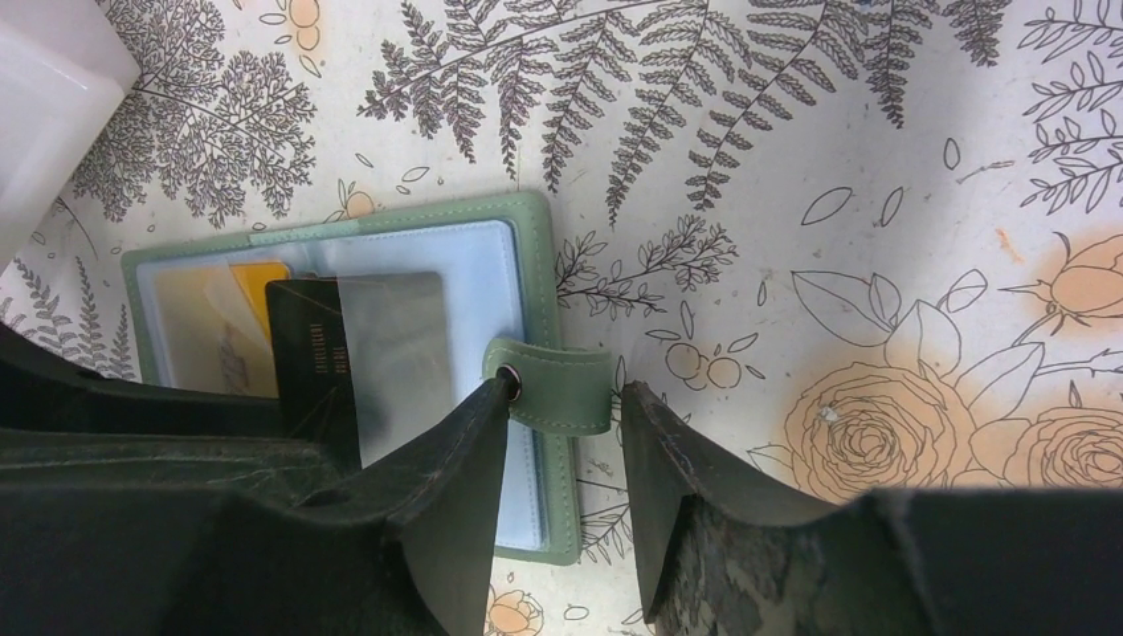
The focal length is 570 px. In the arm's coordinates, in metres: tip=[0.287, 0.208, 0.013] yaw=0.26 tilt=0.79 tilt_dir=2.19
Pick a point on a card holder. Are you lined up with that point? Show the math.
Card holder: at (439, 268)
Spot straight below the gripper: (563, 394)
Error right in the picture ≈ -0.036 m
Error up in the picture ≈ 0.032 m
Picture right, in the arm's axes = (cos(yaw), sin(yaw)) = (cos(0.26), sin(0.26)) = (0.966, 0.257)
Picture up, in the arm's axes = (-sin(yaw), cos(yaw)) = (-0.257, 0.966)
Move = error right × picture right + error up × picture up = -0.036 × (0.966, 0.257) + 0.032 × (-0.257, 0.966) = (-0.043, 0.022) m
New position = tip + move = (0.287, 0.208) + (-0.043, 0.022) = (0.244, 0.230) m
Length of the move = √((-0.043)² + 0.022²) = 0.048 m
Lined up (within 0.02 m)? 0.048 ≥ 0.02, so no
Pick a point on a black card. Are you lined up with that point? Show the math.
Black card: at (302, 298)
Spot straight below the gripper: (563, 394)
Error right in the picture ≈ -0.078 m
Error up in the picture ≈ 0.024 m
Picture right, in the arm's axes = (cos(yaw), sin(yaw)) = (cos(0.26), sin(0.26)) = (0.966, 0.257)
Picture up, in the arm's axes = (-sin(yaw), cos(yaw)) = (-0.257, 0.966)
Move = error right × picture right + error up × picture up = -0.078 × (0.966, 0.257) + 0.024 × (-0.257, 0.966) = (-0.082, 0.003) m
New position = tip + move = (0.287, 0.208) + (-0.082, 0.003) = (0.205, 0.211) m
Length of the move = √((-0.082)² + 0.003²) = 0.082 m
Lined up (within 0.02 m)? 0.082 ≥ 0.02, so no
